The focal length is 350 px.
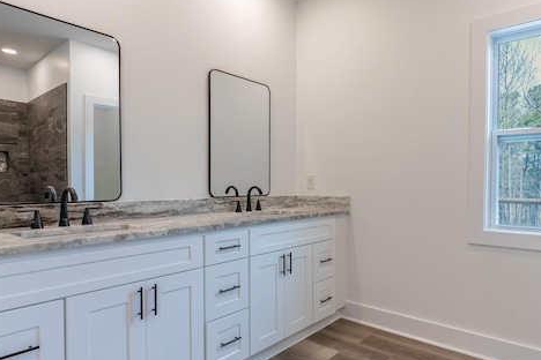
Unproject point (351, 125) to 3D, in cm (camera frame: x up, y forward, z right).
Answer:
(47, 288, 70)

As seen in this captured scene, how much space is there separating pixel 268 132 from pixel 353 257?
1.31 meters

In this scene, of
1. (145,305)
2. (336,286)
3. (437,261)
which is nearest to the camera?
(145,305)

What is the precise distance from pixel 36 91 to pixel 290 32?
2.13 meters

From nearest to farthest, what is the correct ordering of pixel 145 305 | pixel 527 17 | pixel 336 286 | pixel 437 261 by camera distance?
1. pixel 145 305
2. pixel 527 17
3. pixel 437 261
4. pixel 336 286

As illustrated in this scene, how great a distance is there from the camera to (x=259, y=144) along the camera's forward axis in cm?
298

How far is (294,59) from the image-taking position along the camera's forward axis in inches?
129

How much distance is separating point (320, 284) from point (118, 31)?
2178 mm

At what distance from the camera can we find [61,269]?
1.43 m

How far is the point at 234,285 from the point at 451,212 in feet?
5.08

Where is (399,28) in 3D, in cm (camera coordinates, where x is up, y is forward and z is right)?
(118, 258, 100)

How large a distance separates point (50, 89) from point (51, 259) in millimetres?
984

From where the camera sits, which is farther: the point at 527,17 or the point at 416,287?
the point at 416,287

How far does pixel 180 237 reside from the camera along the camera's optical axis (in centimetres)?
180

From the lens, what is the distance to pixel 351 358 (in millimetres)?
2257

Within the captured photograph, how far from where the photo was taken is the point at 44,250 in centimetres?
138

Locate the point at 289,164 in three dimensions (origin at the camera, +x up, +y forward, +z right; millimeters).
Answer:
(147, 3244, 192)

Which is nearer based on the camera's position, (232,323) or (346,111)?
(232,323)

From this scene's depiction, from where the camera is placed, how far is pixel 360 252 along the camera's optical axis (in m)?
2.85

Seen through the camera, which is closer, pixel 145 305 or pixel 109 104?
pixel 145 305

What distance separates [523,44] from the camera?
210 centimetres

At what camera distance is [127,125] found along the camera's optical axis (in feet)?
7.22

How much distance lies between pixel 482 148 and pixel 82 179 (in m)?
2.44
